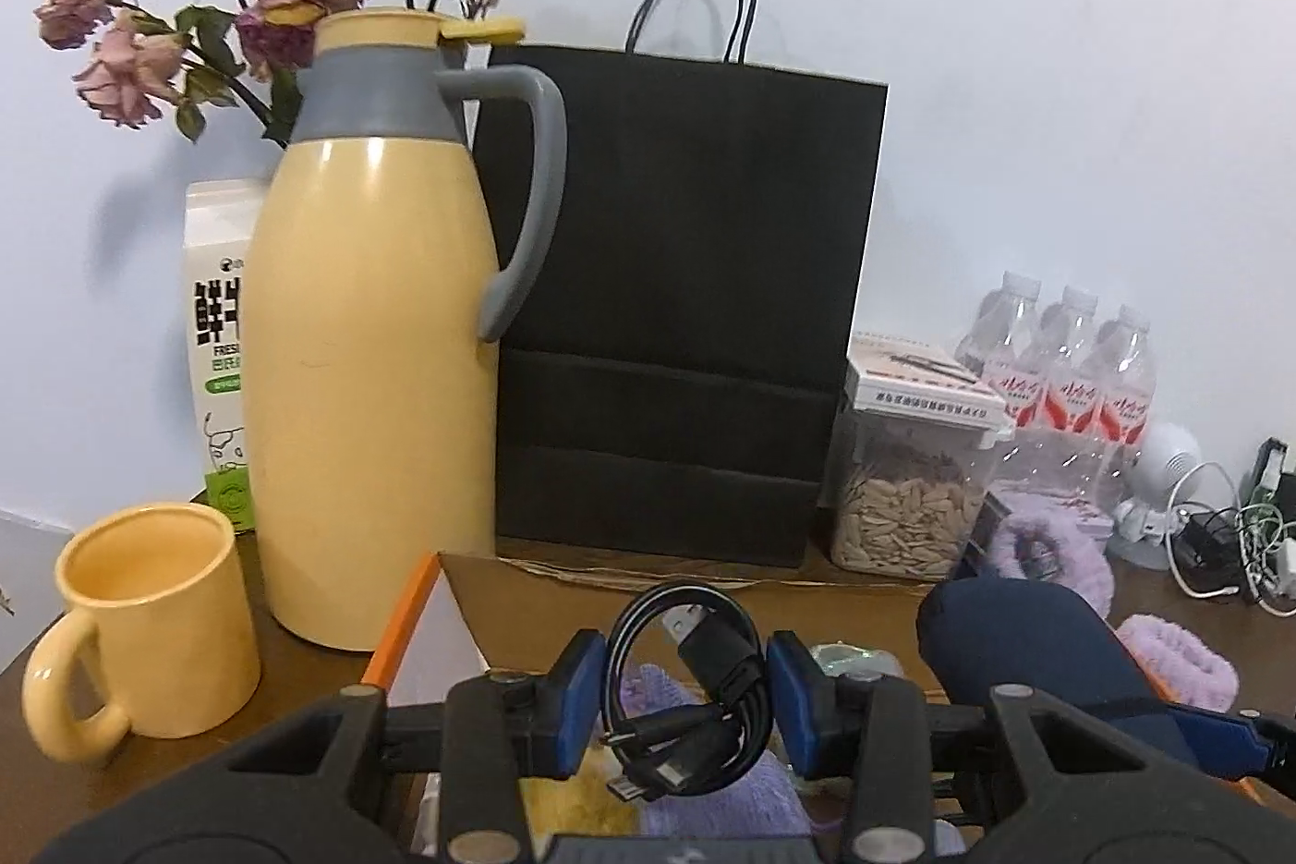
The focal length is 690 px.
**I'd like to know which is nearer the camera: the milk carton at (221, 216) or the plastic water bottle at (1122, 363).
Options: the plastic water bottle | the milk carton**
the milk carton

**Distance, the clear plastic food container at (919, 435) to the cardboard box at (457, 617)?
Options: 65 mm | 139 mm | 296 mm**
296 mm

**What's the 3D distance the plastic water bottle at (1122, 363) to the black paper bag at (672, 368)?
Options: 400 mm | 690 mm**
400 mm

